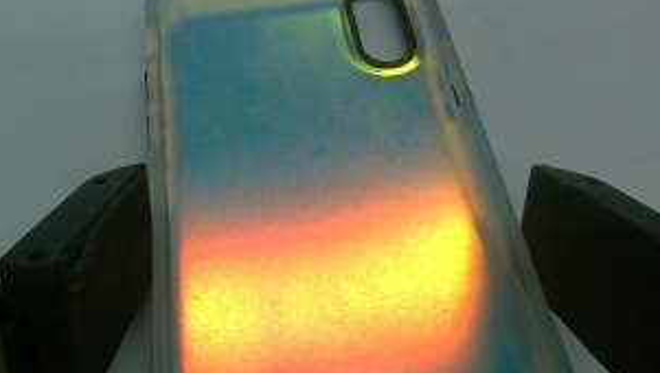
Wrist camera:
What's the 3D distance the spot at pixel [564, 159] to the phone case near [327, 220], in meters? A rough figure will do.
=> approx 0.07 m
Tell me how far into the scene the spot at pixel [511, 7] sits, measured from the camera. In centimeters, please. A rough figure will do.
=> The camera is 14 cm from the spot at pixel [511, 7].
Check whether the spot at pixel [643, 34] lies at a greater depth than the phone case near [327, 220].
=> Yes
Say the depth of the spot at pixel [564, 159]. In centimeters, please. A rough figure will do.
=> Depth: 12 cm.
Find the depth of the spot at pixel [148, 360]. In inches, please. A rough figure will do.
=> 3 in or so.
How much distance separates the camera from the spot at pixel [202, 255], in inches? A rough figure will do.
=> Its depth is about 3 in.
